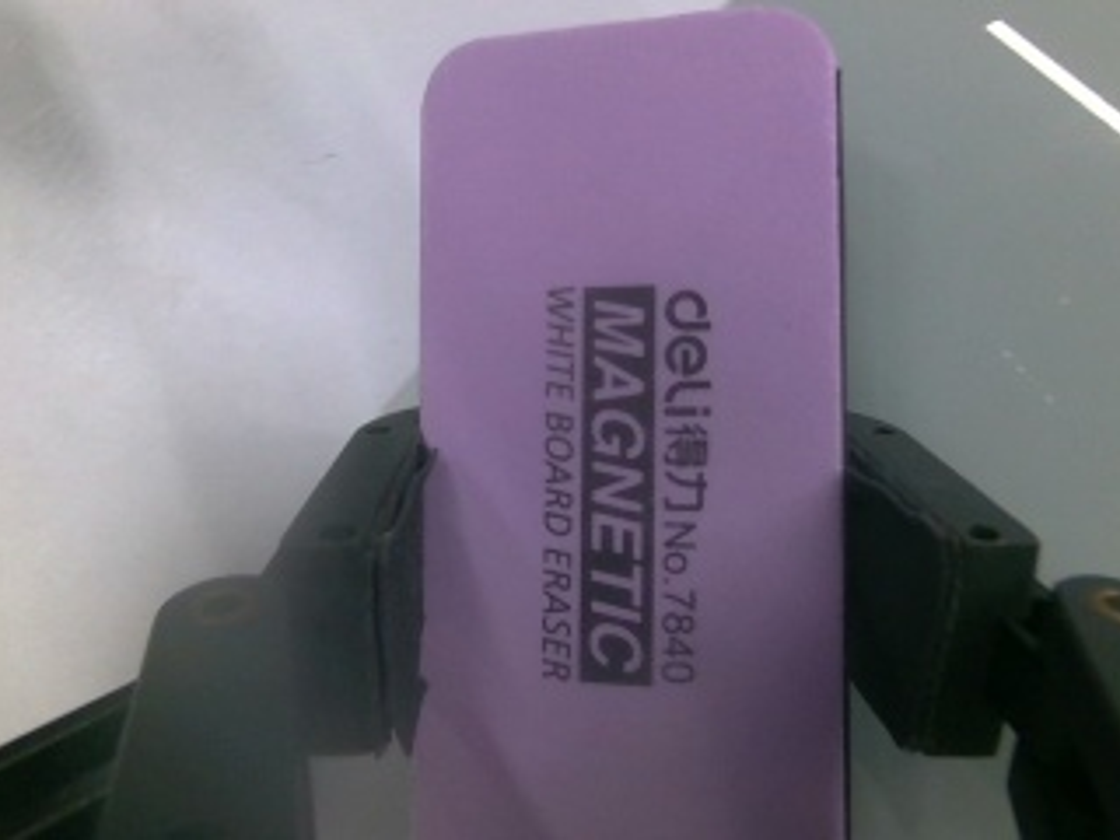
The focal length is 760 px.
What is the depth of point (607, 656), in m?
0.076
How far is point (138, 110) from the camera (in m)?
0.223
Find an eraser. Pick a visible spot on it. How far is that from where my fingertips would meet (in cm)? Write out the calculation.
Where the fingertips would meet: at (611, 463), depth ≈ 11.2 cm
Eraser: at (631, 330), depth ≈ 7.9 cm
Ahead = object depth - fingertip depth = 7.9 - 11.2 = -3.3 cm
Right of the fingertips ≈ -0.1 cm
Down from the fingertips ≈ -1.6 cm
Straight-line distance = √(ahead² + right² + down²) = √((-3.3)² + (-0.1)² + (-1.6)²) = 3.7 cm
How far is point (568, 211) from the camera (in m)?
0.083
